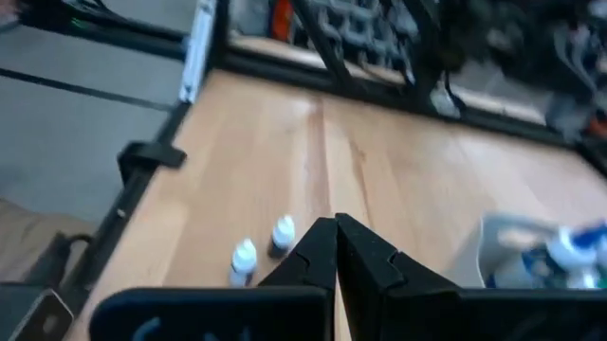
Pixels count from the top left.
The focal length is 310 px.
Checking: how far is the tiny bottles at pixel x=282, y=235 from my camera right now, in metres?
0.251 metres
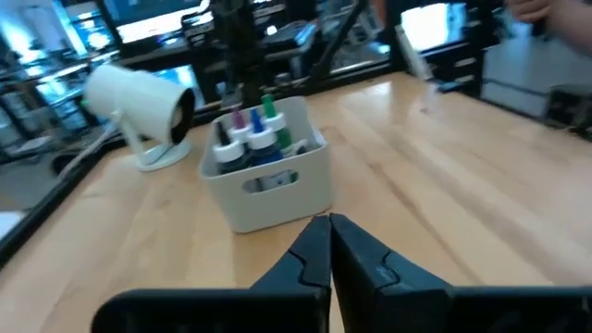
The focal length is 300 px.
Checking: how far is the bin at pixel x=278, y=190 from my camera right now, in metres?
0.313 metres
